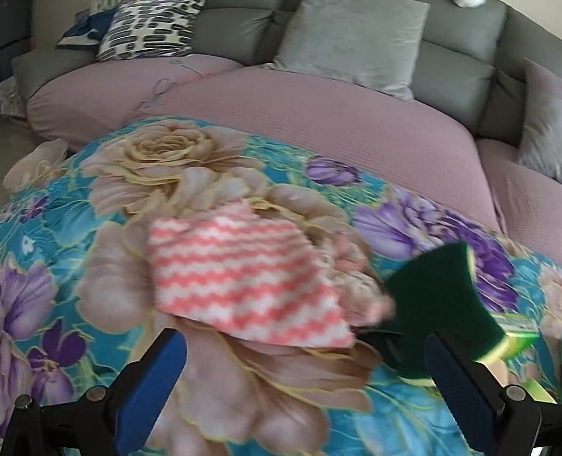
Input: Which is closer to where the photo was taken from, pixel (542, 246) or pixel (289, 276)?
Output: Should be pixel (289, 276).
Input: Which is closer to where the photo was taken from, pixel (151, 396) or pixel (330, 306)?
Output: Should be pixel (151, 396).
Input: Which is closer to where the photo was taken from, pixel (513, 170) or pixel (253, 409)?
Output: Should be pixel (253, 409).
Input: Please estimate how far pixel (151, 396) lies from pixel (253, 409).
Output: About 10.6cm, straight-line.
